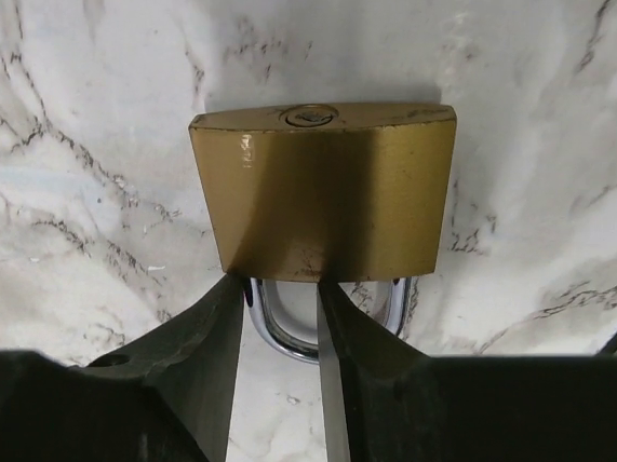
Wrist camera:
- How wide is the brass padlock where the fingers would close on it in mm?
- around 67 mm
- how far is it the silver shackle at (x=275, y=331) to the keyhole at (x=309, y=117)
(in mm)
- around 88 mm
